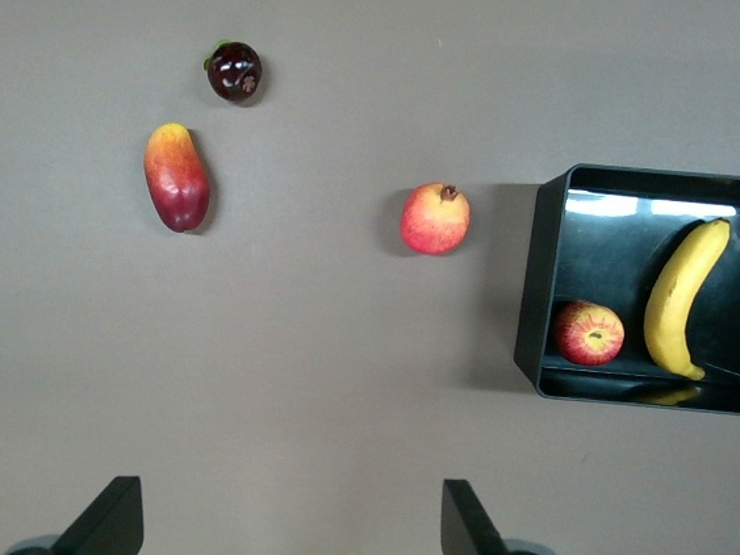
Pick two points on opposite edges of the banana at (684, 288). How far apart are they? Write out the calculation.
Physical span ~ 17.1 cm
Endpoints: (669, 371), (696, 226)
Span in the image = sqrt((696 - 669)**2 + (371 - 226)**2) = 147 px
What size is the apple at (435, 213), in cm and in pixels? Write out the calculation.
Physical span ~ 7.6 cm
Endpoints: (435, 183), (435, 254)
Span in the image = 254 - 183 = 71 px
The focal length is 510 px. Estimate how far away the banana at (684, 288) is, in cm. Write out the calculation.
Depth = focal length * physical span / span in the image = 510 * 17.1 / 147 = 59.3 cm
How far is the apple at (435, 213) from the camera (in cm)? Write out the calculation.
Depth = focal length * physical span / span in the image = 510 * 7.6 / 71 = 54.6 cm
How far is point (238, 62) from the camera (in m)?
0.545
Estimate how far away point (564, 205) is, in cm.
50.6
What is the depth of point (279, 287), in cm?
63.1
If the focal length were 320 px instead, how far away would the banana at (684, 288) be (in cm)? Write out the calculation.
Depth = focal length * physical span / span in the image = 320 * 17.1 / 147 = 37.2 cm
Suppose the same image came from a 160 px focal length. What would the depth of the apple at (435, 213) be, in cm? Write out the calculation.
Depth = focal length * physical span / span in the image = 160 * 7.6 / 71 = 17.1 cm
